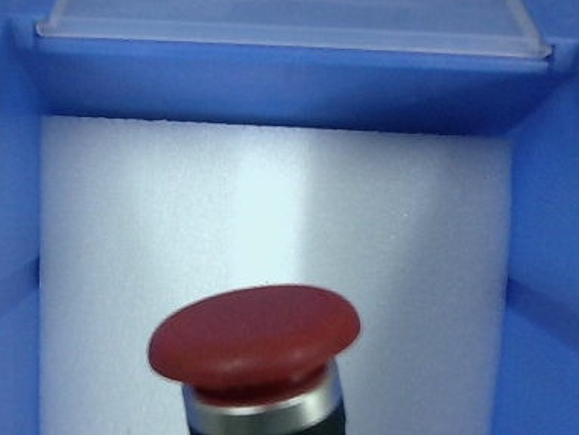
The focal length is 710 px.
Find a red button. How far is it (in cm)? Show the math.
Position in the image: (248, 346)
Endpoints: (151, 362), (359, 328)
Size in pixels = sqrt((359 - 151)^2 + (362 - 328)^2) = 211 px
Actual size: about 4.1 cm
Depth = focal length * actual size / size in pixels = 710 * 4.1 / 211 = 13.8 cm
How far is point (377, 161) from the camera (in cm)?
25.8
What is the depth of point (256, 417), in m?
0.126
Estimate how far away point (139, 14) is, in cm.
22.1
